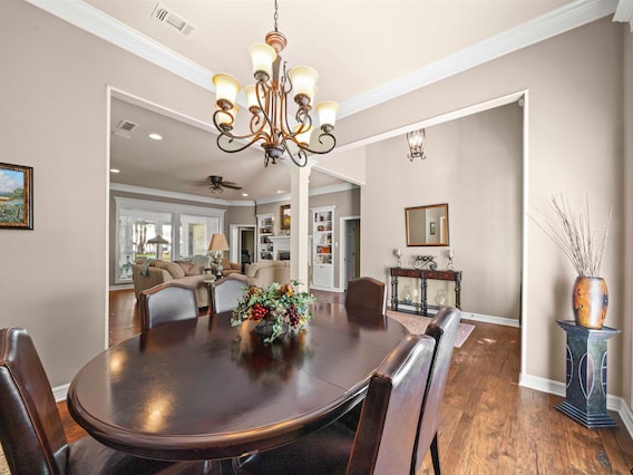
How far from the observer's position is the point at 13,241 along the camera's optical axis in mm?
1787

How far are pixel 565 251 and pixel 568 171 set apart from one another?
0.63m

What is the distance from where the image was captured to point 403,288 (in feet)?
17.1

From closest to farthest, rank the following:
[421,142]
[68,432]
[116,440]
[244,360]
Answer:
[116,440]
[244,360]
[68,432]
[421,142]

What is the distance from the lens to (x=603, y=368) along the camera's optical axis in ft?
6.05

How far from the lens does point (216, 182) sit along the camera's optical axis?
6.04m

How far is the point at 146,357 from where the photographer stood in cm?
116

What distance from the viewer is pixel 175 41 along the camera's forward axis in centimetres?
231

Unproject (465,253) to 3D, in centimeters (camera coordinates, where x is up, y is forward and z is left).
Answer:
(-28, 460, -250)

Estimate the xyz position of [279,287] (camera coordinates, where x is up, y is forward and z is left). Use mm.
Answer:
(-273, 1476, 207)

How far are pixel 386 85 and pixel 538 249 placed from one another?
7.04 ft

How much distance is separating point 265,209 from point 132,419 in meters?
8.55

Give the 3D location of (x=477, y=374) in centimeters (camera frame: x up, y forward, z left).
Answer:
(-128, 257, -151)

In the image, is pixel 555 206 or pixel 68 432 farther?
pixel 555 206

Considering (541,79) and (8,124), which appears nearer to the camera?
(8,124)

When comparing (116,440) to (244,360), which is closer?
(116,440)

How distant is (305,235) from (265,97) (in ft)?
7.25

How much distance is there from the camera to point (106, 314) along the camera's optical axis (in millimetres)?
2196

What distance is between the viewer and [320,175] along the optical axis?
628cm

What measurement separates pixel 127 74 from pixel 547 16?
341 centimetres

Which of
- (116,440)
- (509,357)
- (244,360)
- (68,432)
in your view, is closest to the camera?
(116,440)

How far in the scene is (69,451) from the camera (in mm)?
955

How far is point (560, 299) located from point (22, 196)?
4.03 meters
